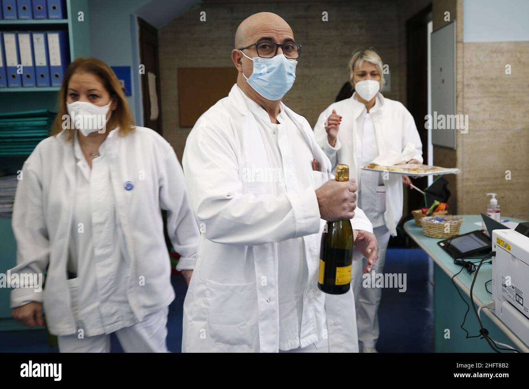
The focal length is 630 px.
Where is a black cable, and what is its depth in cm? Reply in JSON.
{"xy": [465, 302], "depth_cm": 234.0}
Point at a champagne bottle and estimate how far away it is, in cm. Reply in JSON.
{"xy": [337, 250], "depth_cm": 183.2}
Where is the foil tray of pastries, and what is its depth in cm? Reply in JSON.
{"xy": [412, 170], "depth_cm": 241.8}
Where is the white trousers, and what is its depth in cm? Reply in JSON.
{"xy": [368, 293], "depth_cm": 293.5}
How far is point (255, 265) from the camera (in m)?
1.74
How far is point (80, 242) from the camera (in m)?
1.98
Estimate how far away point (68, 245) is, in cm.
196.5
